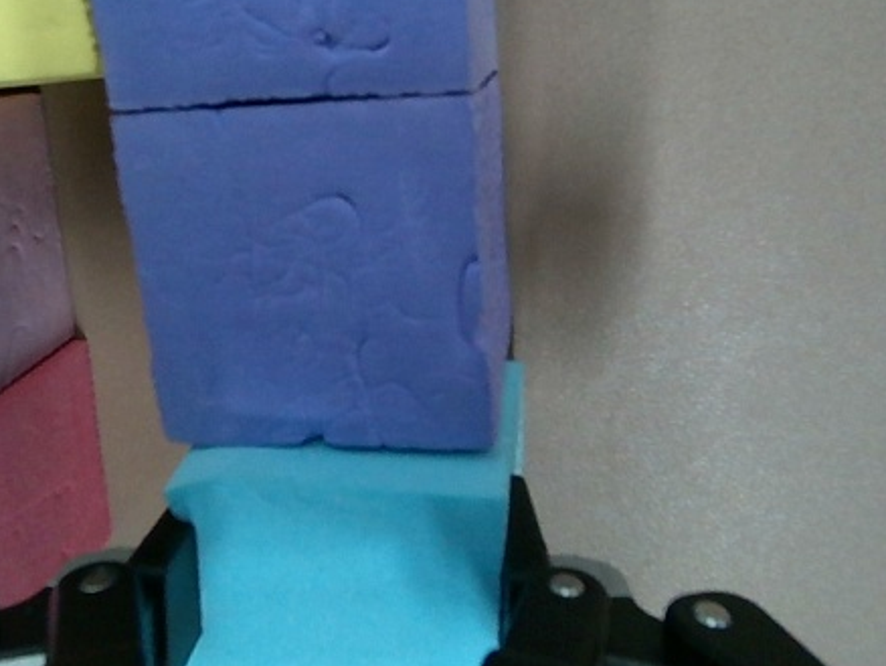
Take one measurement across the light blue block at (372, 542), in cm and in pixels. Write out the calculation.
True size ≈ 5.2 cm
Opposite edges: (199, 542), (502, 542)
Size in pixels = 502 - 199 = 303 px
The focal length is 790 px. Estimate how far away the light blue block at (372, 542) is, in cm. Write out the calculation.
Depth = focal length × true size / size in pixels = 790 × 5.2 / 303 = 13.6 cm
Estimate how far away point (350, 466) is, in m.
0.133
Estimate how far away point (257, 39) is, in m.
0.117
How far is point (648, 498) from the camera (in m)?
0.185
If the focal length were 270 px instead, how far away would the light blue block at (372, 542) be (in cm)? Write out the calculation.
Depth = focal length × true size / size in pixels = 270 × 5.2 / 303 = 4.6 cm
